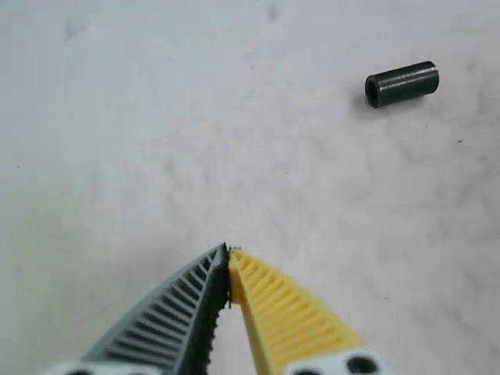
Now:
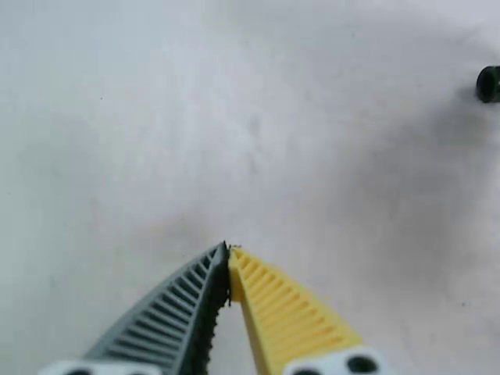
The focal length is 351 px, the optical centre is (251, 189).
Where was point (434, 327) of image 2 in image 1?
[364, 329]
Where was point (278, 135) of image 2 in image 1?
[197, 173]
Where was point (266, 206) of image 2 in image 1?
[194, 243]
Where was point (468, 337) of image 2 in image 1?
[396, 332]
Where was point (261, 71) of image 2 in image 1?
[174, 116]
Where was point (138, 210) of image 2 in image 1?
[68, 272]
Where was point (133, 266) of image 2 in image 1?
[68, 329]
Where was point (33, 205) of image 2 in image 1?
out of view
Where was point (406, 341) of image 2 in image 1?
hidden
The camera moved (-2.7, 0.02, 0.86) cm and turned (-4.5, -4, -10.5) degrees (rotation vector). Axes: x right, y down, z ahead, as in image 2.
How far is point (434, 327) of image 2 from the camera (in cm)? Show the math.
Same point in image 1: (364, 329)
Lens distortion: small
Corrected for the turn = (364, 329) rotated by (4.5, 4, 10.5) degrees = (363, 321)
Shift in x = 363 − 434 = -71 px
Pixels from centre = 363 − 251 = 112 px
Depth = (focal length × move right − pixels from centre × move ahead) / shift = (351 × (-2.7) − 112 × 0.86) / (-71) = (-947.7 − 96.32) / (-71) = -1044.02 / (-71) = 14.7 cm
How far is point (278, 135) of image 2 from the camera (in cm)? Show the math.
Same point in image 1: (197, 173)
Lens distortion: small
Corrected for the turn = (197, 173) rotated by (4.5, 4, 10.5) degrees = (228, 138)
Shift in x = 228 − 278 = -50 px
Pixels from centre = 228 − 251 = -23 px
Depth = (focal length × move right − pixels from centre × move ahead) / shift = (351 × (-2.7) − (-23) × 0.86) / (-50) = (-947.7 − (-19.78)) / (-50) = -927.92 / (-50) = 18.6 cm
